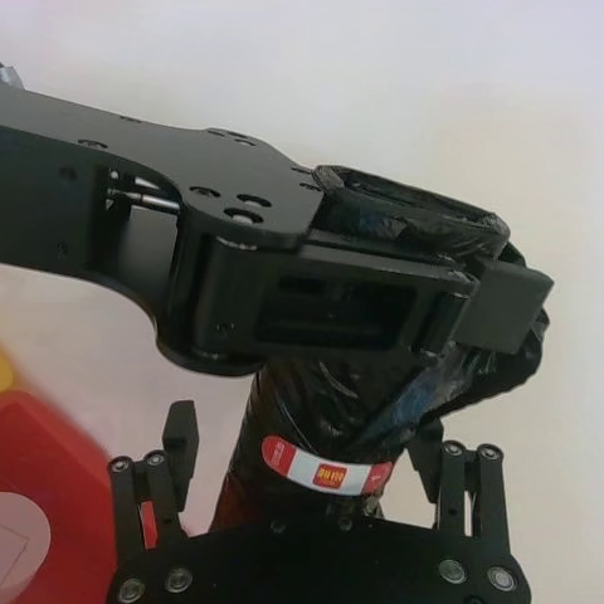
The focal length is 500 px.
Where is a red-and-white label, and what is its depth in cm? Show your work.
Location: (300, 466)
Endpoints: (263, 455), (384, 483)
Size in the image = sqrt((384 - 263)^2 + (483 - 455)^2) = 124 px
Actual size ≈ 3.3 cm
Depth = focal length * actual size / size in the image = 500 * 3.3 / 124 = 13.3 cm
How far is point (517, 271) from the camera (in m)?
0.099
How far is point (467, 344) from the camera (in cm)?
10.5
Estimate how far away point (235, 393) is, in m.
0.289
